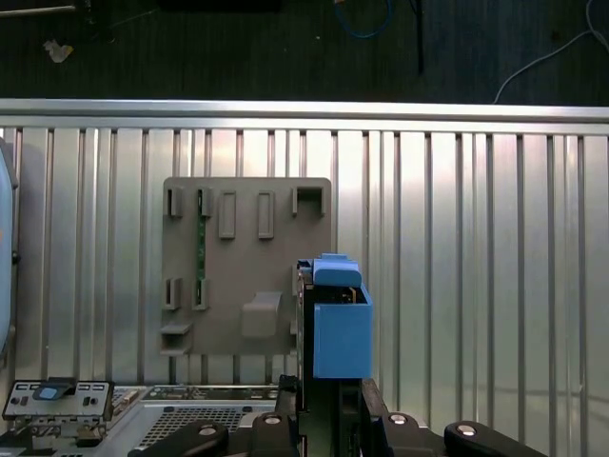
the grey fixture plate located at (x=246, y=257) distance from viewpoint (inches): 18.0
the disk located at (x=341, y=333) depth value (inches): 4.8
lens-to-spot at (x=24, y=383) distance (inches): 13.3
the spot at (x=443, y=116) observed depth (inches): 18.8
the spot at (x=212, y=93) camera depth (inches): 50.8
